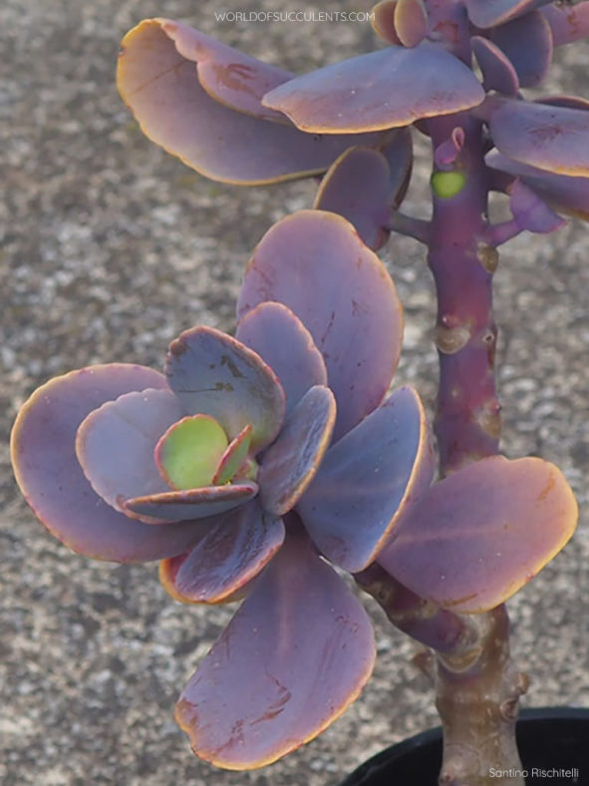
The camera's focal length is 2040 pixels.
I want to know how far the leaf rosette at (247, 478) is from the camera. Answer in a sentence.
=> The leaf rosette at (247, 478) sits about 61.5 centimetres away.
Estimate, in the real 3D scene, the distance from the thick fleshy stem at (418, 613) to the purple leaf at (212, 121). Tell me briefly.
=> About 17.8 centimetres, straight-line.
Depth estimate for the purple leaf at (212, 121), please. Tell me briefly.
=> 68.8 centimetres, roughly.
Along the viewing direction, how far away is the thick fleshy stem at (418, 613)? Tell me briefly.
=> 66.2 centimetres or so.
Given 40 centimetres, is the green new leaf at center at (190, 452) nearer the camera than that? Yes or no?
=> No.
